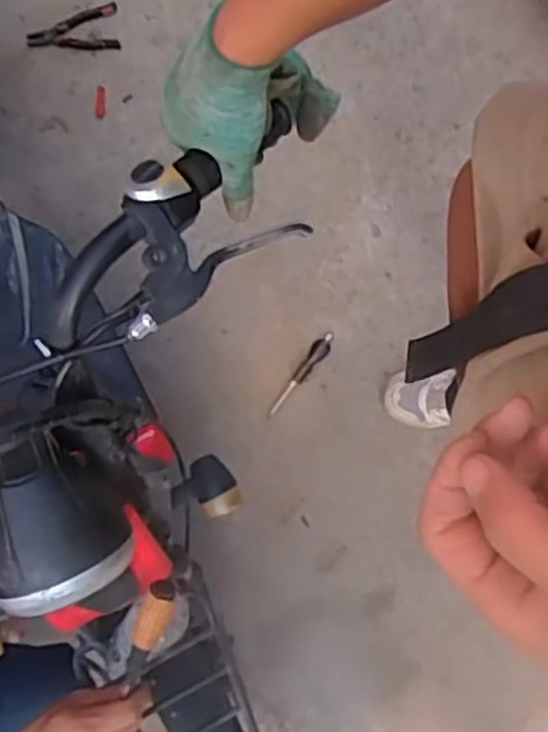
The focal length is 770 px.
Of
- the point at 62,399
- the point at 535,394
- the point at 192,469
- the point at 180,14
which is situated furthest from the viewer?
the point at 180,14

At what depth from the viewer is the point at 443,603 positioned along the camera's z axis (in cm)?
137.7

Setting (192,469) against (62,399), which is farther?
(192,469)

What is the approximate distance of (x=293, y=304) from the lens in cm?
146.0

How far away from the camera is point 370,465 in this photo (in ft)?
4.631

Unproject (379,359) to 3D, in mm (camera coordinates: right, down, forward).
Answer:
(199, -17, 1418)

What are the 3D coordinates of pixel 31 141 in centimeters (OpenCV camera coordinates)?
(-46.2, -43.7, 148.7)

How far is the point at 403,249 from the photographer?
141.4 centimetres

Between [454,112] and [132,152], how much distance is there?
25.34 inches

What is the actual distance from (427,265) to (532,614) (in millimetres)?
1197

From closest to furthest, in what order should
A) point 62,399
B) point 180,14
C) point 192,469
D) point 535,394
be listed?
point 535,394 < point 62,399 < point 192,469 < point 180,14

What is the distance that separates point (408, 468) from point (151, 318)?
0.958 m

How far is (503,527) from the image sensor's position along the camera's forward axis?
24.7 cm

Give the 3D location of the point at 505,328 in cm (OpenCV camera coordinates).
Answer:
(11.4, -1.9, 36.9)

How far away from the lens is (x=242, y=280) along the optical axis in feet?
4.815

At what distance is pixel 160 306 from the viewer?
545mm

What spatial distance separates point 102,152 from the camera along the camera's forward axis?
1.502 metres

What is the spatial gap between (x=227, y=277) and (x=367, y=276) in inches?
10.49

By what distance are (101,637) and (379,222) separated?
2.887 feet

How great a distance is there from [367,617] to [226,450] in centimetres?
38.8

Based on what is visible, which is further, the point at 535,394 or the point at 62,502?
the point at 62,502

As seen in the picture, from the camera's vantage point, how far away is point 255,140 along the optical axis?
1.735ft
